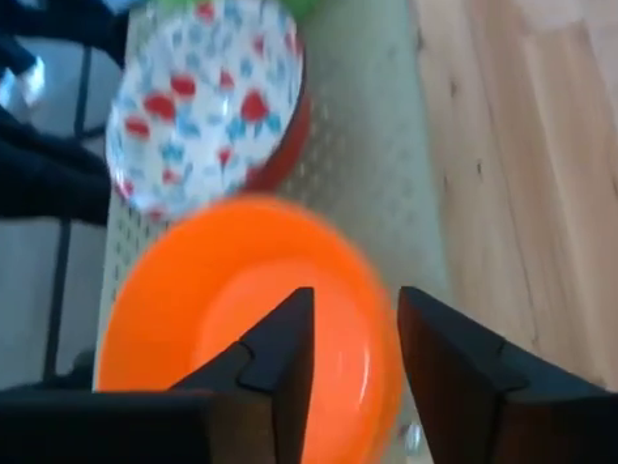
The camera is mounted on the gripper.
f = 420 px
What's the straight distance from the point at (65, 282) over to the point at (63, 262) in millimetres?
Around 97 millimetres, point to point.
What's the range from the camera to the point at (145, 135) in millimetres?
The camera is 242 millimetres from the point at (145, 135).
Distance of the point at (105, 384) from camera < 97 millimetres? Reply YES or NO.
NO.
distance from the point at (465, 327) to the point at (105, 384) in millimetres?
148 millimetres
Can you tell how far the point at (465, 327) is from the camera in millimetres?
About 80 millimetres.
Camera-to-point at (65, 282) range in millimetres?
The camera is 1720 millimetres from the point at (65, 282).
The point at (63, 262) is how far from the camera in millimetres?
Around 1762 millimetres.
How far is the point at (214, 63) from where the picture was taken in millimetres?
Estimated at 246 millimetres.
